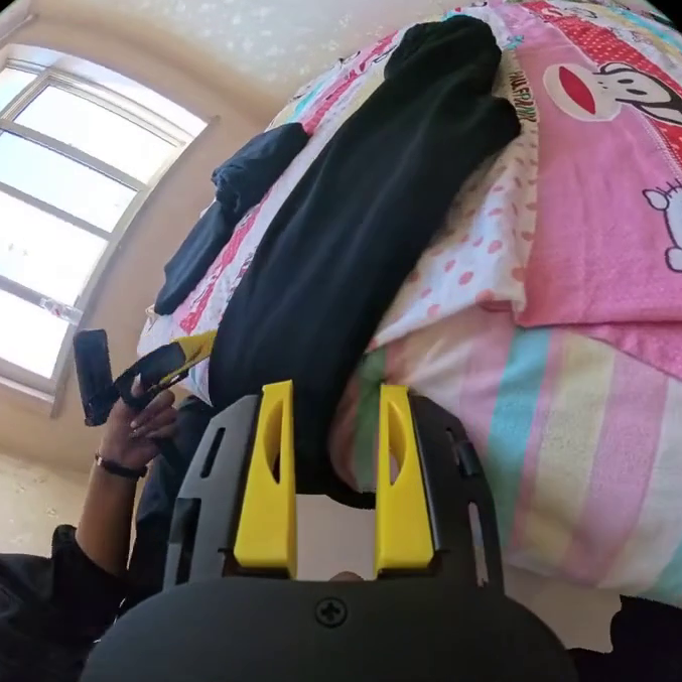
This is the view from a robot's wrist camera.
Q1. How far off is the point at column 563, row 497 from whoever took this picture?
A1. 0.085 m

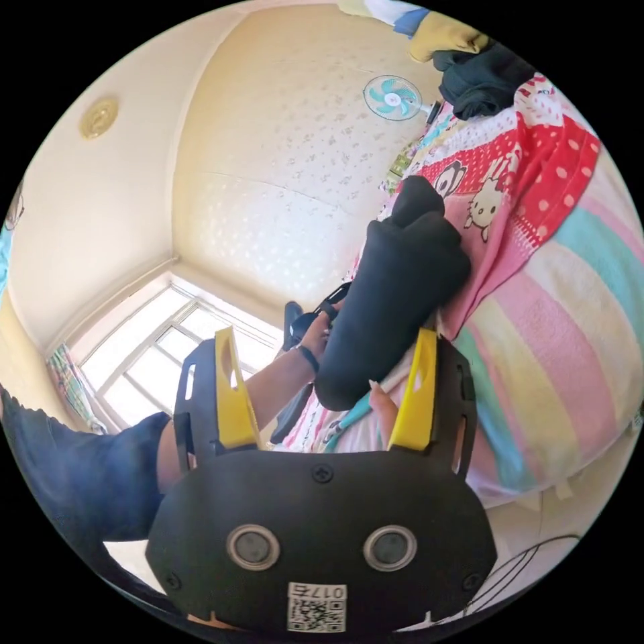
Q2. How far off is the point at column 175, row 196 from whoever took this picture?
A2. 1.672 m

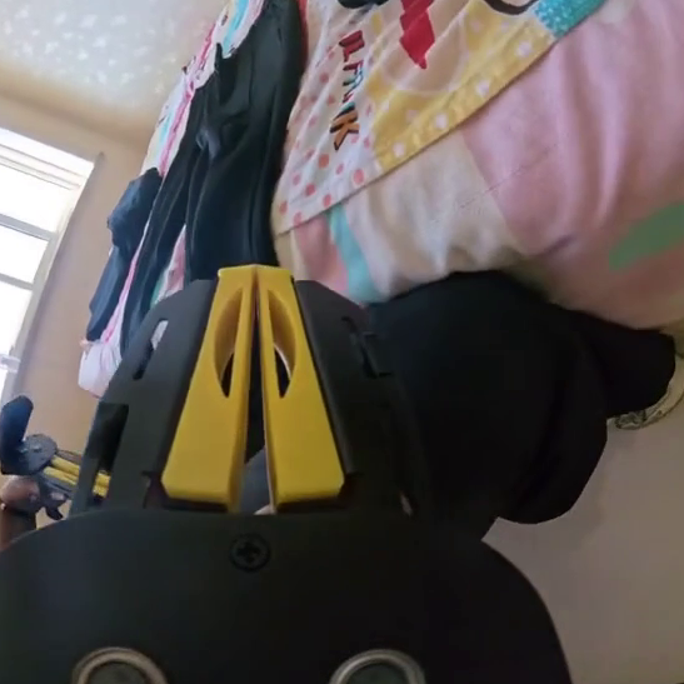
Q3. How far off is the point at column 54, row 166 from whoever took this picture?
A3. 1.636 m

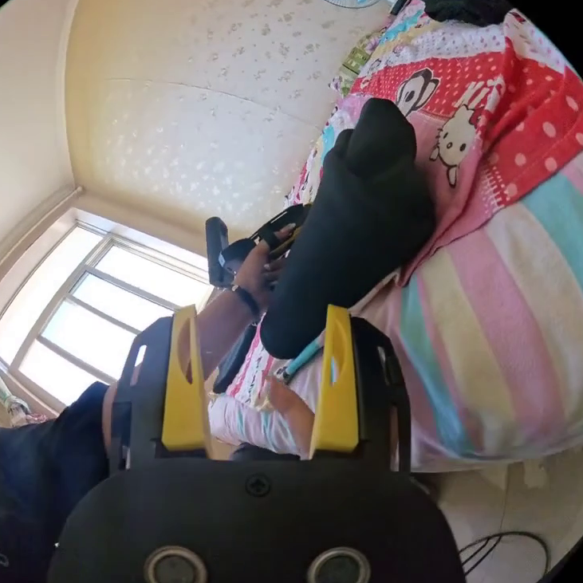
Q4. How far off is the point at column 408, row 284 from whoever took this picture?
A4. 0.167 m

